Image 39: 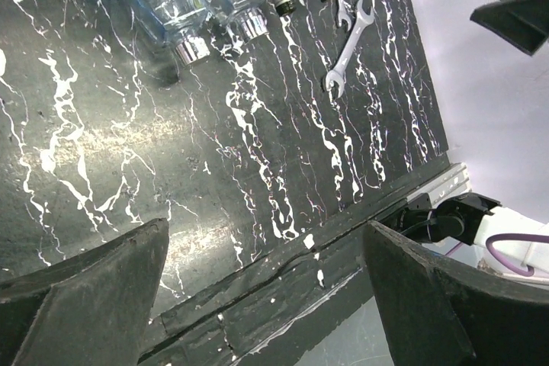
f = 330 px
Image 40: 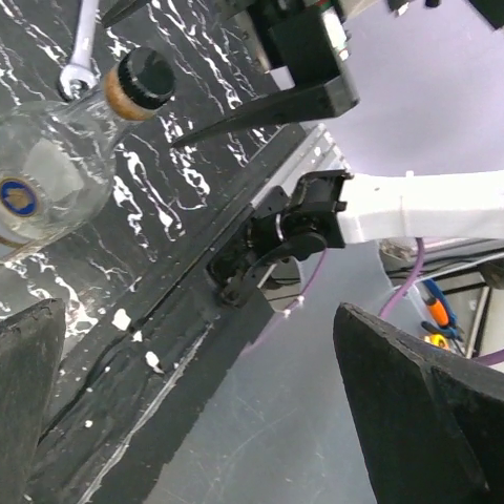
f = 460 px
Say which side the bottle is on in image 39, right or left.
left
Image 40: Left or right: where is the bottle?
left
